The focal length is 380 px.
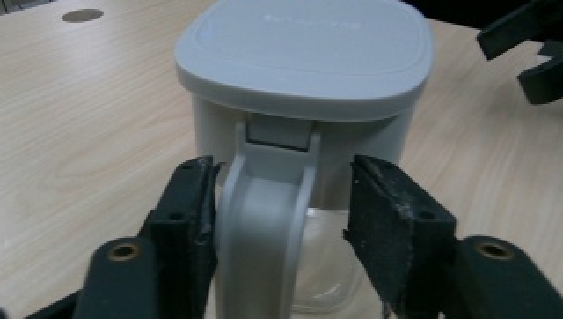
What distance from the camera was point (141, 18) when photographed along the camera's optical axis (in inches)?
18.09

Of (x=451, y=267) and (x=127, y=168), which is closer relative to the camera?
(x=451, y=267)

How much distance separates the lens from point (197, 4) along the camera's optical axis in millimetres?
509

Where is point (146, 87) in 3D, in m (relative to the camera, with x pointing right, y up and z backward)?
(-0.118, 0.063, -0.324)

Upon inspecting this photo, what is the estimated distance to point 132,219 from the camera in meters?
0.207

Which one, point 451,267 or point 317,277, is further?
point 317,277

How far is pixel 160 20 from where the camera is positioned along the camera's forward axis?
1.493ft

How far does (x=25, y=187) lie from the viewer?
0.721 ft

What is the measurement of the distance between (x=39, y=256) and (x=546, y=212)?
0.284 metres

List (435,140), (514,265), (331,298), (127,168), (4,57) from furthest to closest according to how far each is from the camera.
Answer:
(4,57) → (435,140) → (127,168) → (331,298) → (514,265)

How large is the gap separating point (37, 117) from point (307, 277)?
237mm

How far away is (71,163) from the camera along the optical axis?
24.1 cm

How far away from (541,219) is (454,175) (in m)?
0.052

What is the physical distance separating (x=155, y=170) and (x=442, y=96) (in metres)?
0.252

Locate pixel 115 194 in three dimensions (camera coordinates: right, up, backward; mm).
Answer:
(-99, -21, -221)

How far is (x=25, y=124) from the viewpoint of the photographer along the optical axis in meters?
0.271

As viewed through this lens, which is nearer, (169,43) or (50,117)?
(50,117)

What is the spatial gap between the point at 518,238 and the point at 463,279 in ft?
0.608

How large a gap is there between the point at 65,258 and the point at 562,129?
1.175 feet

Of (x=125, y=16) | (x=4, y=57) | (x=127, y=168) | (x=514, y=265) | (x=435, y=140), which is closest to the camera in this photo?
(x=514, y=265)

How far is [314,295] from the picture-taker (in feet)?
0.594

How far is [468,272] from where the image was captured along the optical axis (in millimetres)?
64

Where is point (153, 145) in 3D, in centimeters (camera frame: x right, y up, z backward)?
(-8.9, 1.0, -26.1)
